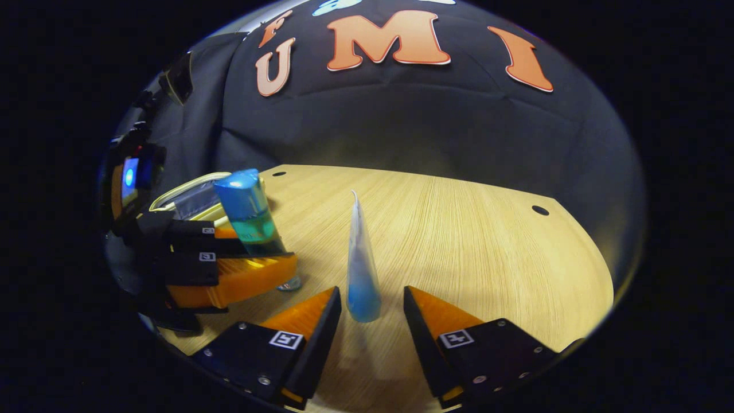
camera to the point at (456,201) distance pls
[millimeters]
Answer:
approx. 375 millimeters
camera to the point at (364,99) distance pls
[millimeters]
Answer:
approx. 430 millimeters
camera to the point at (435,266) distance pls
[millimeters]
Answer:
approx. 215 millimeters
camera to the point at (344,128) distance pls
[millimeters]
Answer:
approx. 511 millimeters
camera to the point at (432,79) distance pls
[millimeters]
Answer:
approx. 329 millimeters
